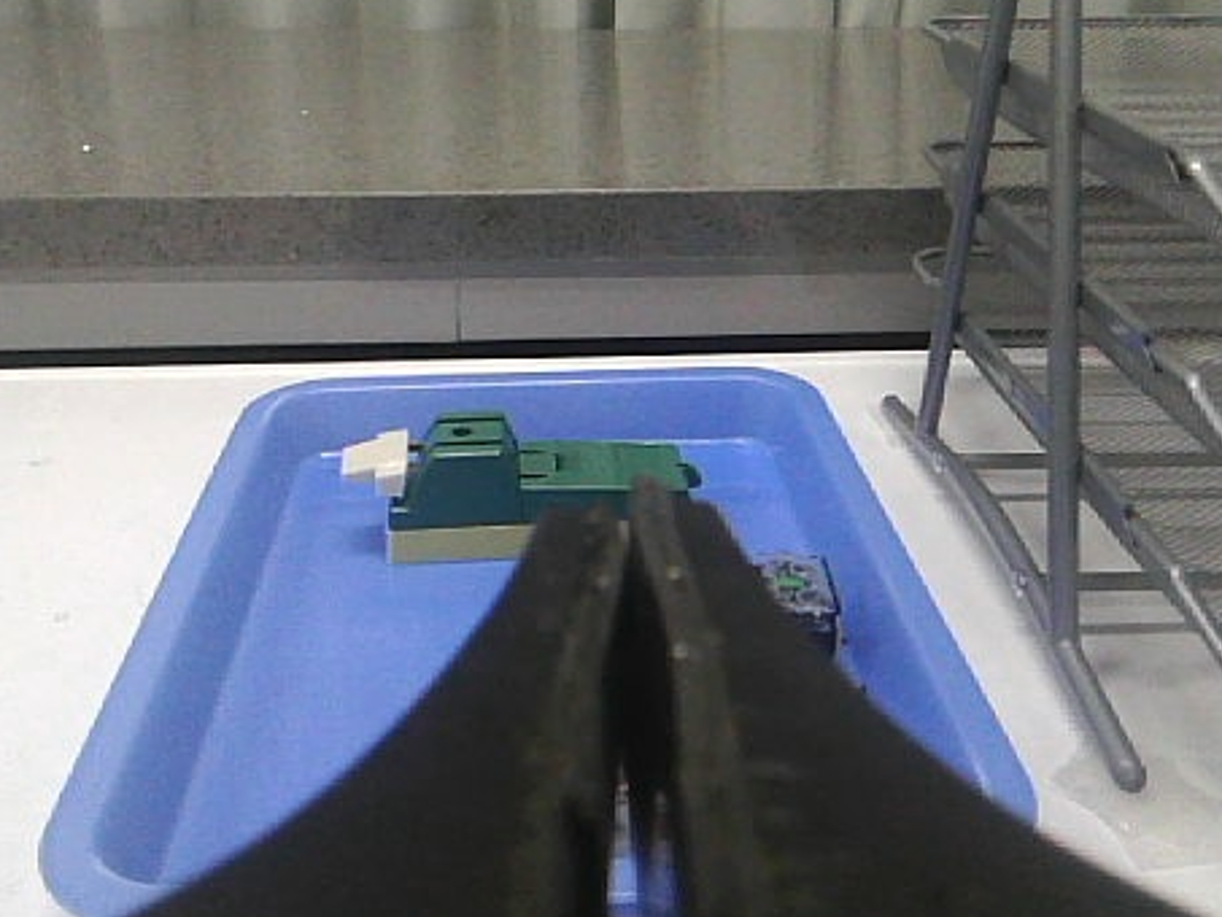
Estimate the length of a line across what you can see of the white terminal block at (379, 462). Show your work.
Real size ≈ 2.8 cm
Edge pixels: (341, 462), (408, 462)
Size in pixels = 408 − 341 = 67 px
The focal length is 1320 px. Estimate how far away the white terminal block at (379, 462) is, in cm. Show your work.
Distance = focal length × real size ÷ size in pixels = 1320 × 2.8 ÷ 67 = 55.2 cm
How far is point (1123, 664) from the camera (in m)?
0.469
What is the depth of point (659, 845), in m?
0.087
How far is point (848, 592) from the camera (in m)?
0.489
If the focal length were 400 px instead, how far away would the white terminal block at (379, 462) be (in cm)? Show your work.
Distance = focal length × real size ÷ size in pixels = 400 × 2.8 ÷ 67 = 16.7 cm
